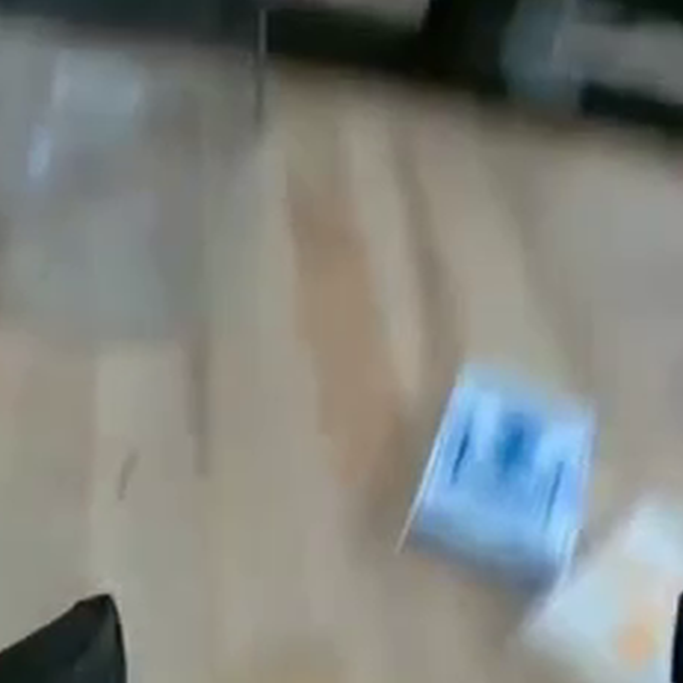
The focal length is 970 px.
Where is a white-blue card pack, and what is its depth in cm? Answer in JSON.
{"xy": [501, 495], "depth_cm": 38.3}
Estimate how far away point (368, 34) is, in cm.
61.6
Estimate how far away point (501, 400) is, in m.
0.419
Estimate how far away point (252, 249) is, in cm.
47.4
